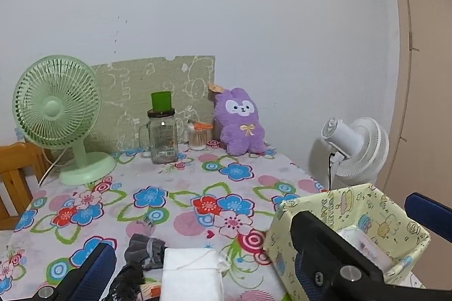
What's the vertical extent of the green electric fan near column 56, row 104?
approx. 30.3 centimetres
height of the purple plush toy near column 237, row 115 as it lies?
approx. 15.2 centimetres
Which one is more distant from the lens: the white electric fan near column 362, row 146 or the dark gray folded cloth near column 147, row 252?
the white electric fan
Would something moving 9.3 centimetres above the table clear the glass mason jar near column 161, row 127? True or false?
false
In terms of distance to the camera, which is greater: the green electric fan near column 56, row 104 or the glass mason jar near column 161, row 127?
the glass mason jar
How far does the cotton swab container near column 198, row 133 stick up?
approx. 7.8 centimetres
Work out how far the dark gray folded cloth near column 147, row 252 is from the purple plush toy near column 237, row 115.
approx. 47.3 centimetres
